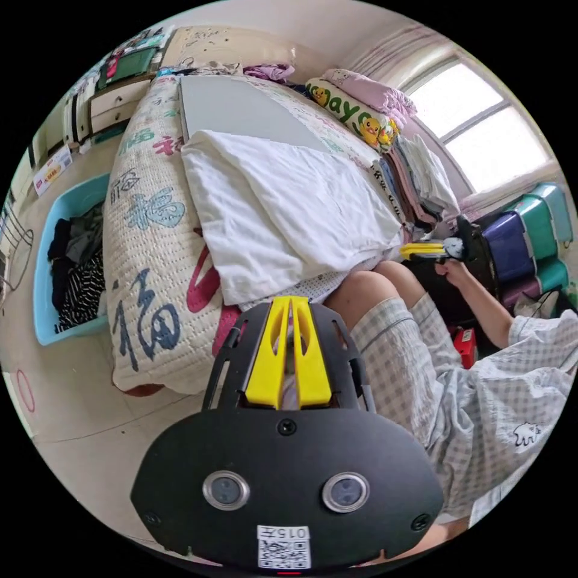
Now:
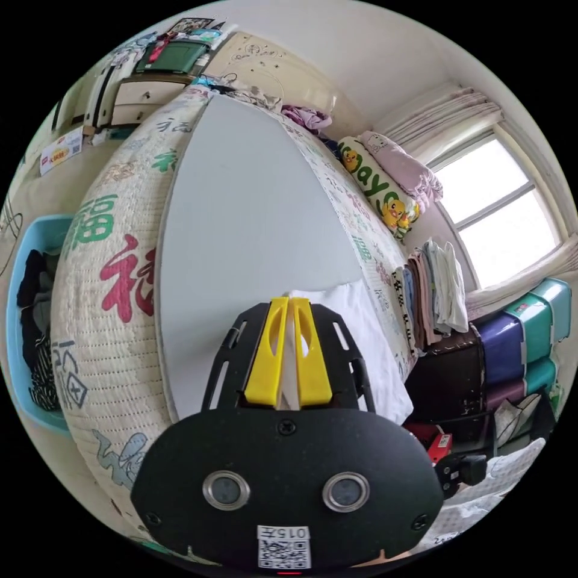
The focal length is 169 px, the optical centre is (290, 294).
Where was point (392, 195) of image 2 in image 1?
[365, 115]
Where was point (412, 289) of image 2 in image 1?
[391, 175]
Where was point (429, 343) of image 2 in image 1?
[419, 217]
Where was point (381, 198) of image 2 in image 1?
[355, 120]
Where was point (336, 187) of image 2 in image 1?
[304, 113]
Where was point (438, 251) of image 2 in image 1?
[407, 143]
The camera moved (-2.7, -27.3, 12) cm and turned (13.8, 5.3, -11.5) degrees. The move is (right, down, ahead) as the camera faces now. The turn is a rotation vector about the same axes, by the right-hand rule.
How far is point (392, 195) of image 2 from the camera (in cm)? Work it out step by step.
In image 1: (365, 115)
Lens distortion: too large to triangulate
Estimated depth ≈ 95.7 cm
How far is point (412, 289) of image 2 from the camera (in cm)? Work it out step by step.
In image 1: (391, 175)
Lens distortion: too large to triangulate
Estimated depth ≈ 60.8 cm
